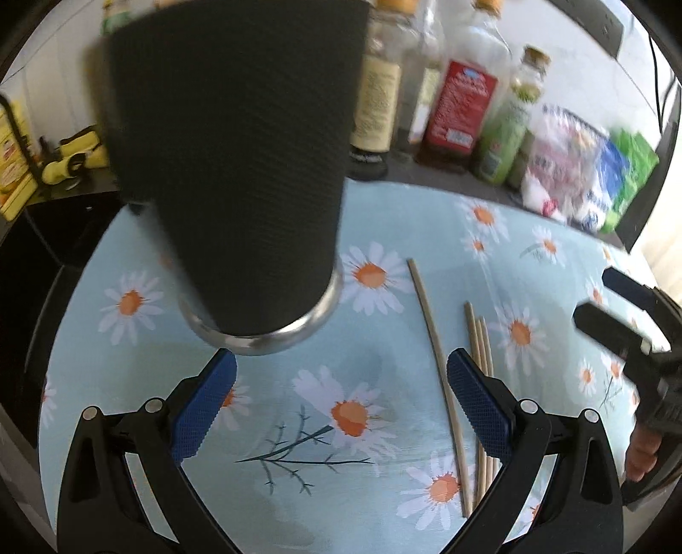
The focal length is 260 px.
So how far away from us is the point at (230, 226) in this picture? The point at (230, 226) has a depth from the camera of 3.1 inches.
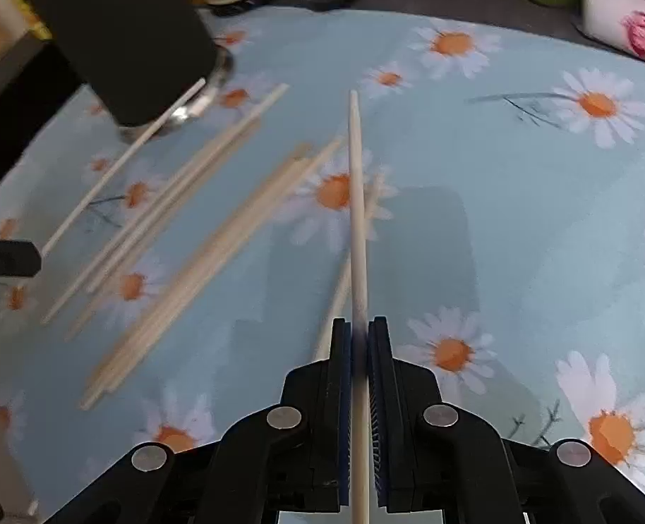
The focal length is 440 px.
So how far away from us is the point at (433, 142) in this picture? The point at (433, 142) has a depth from the camera of 8.8 inches.
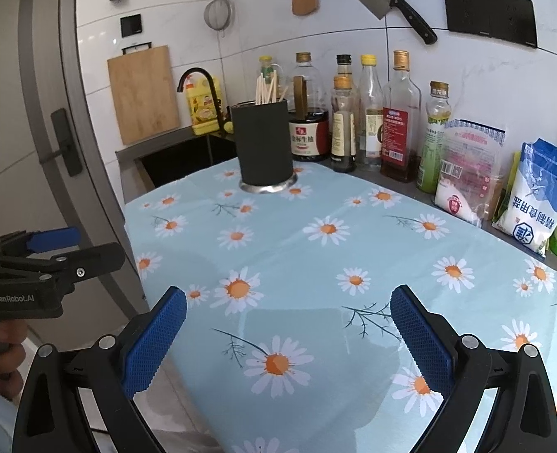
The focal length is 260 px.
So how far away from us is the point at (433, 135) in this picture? The point at (433, 135) has a depth from the camera of 14.3 inches.
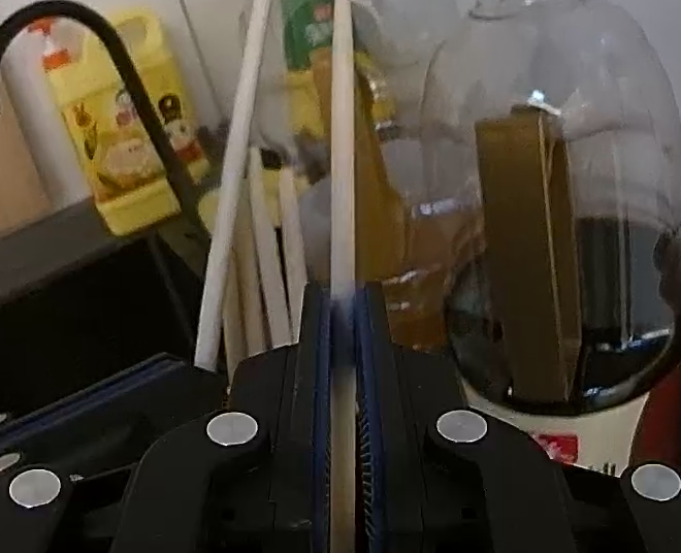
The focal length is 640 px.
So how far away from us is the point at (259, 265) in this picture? The point at (259, 265) has a depth from the camera of 6.4 inches.
